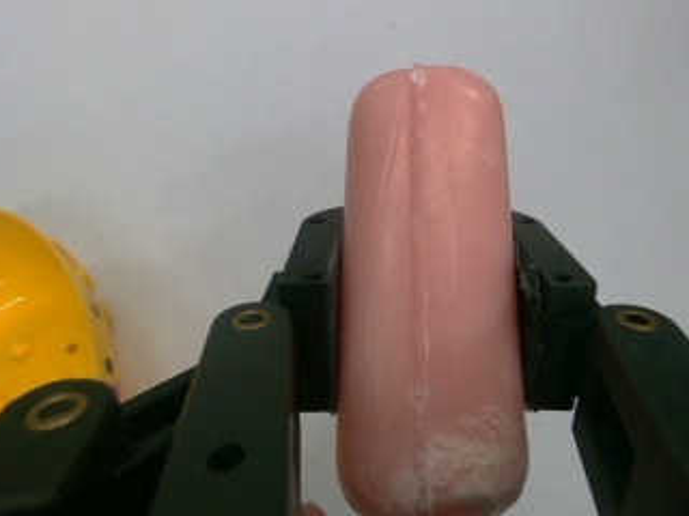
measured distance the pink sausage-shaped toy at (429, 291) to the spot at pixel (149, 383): 167mm
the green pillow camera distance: no green pillow in this image
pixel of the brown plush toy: not in frame
